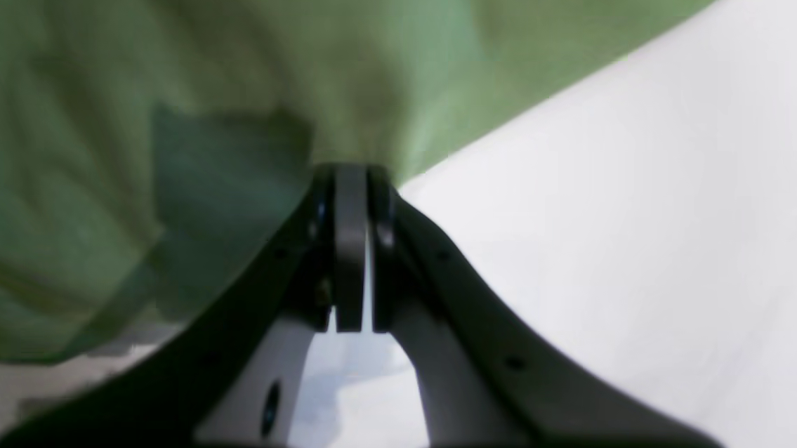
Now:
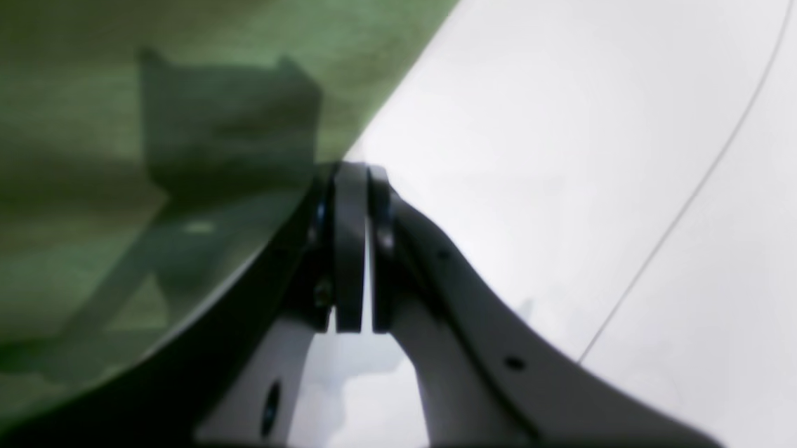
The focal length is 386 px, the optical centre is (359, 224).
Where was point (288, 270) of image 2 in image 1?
on the gripper
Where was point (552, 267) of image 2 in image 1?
[635, 370]
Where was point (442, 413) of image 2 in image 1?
on the gripper
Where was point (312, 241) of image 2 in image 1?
on the gripper
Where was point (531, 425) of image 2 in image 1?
on the gripper
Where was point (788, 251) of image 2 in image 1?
out of view
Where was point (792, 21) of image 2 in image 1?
out of view
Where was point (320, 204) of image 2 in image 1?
on the gripper
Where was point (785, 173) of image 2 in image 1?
out of view
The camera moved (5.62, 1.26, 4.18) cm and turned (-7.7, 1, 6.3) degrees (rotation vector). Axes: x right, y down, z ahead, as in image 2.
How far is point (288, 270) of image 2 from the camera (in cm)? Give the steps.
Same point in image 1: it moves with the camera, so can't triangulate
Depth ~ 7.7 cm
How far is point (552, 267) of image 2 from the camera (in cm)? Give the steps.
Same point in image 1: (635, 370)
Lens distortion: small
With the camera's turn undone = (635, 370) rotated by (7.7, -1, -6.3) degrees = (626, 283)
Disparity in x = 626 - 552 = 74 px
Pixels from centre = 626 - 359 = 267 px
Depth = (focal length * move right - pixels from centre * move ahead) / disparity = (386 * 5.62 - 267 * 4.18) / 74 = (2169.32 - 1116.06) / 74 = 1053.26 / 74 = 14.2 cm
